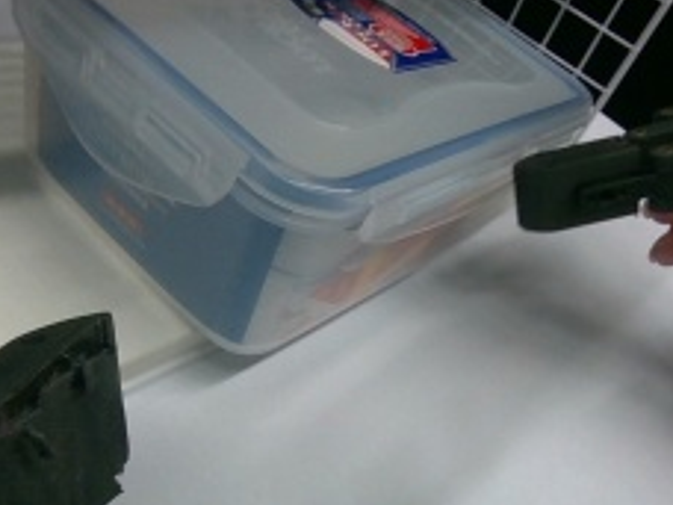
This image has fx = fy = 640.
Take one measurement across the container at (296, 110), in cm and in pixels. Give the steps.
True size ~ 15.3 cm
Opposite edges: (42, 159), (512, 159)
Apparent size = 512 - 42 = 470 px
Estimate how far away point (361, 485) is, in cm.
19.4
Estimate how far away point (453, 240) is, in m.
0.295
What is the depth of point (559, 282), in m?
0.319
